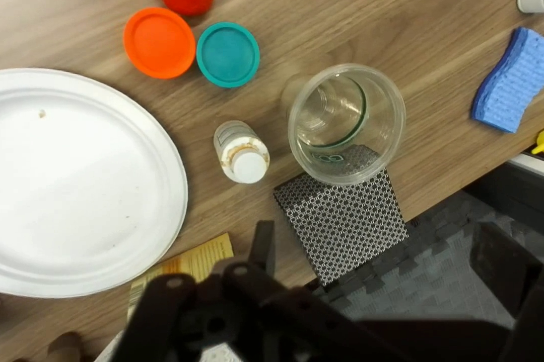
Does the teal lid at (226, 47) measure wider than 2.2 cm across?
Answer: Yes.
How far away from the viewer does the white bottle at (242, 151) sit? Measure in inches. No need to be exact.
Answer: ~12 in.
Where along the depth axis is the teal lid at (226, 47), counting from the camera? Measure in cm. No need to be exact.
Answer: ~30 cm.
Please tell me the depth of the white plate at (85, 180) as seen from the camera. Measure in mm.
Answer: ~349 mm.
